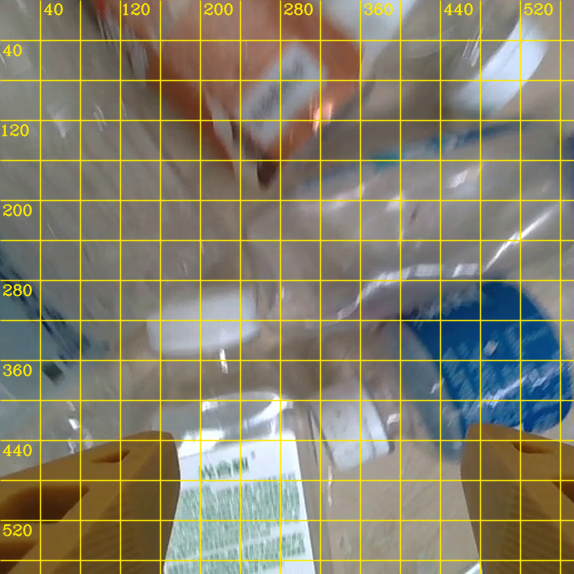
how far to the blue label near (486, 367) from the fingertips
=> 0.094 meters.
